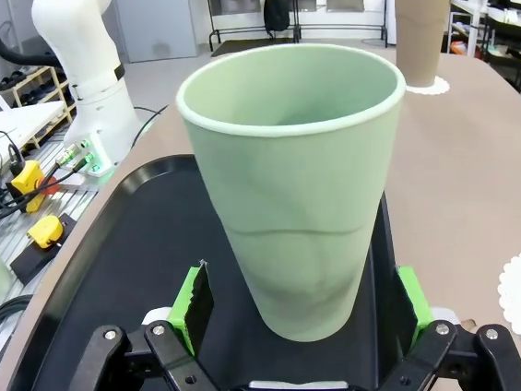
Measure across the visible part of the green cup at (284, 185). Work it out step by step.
Actual size: about 6.9 cm
Opposite edges: (200, 168), (377, 205)
Apparent size = sqrt((377 - 200)^2 + (205 - 168)^2) = 181 px
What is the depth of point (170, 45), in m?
3.544
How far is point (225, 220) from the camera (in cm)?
13.3
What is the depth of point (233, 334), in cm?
20.3
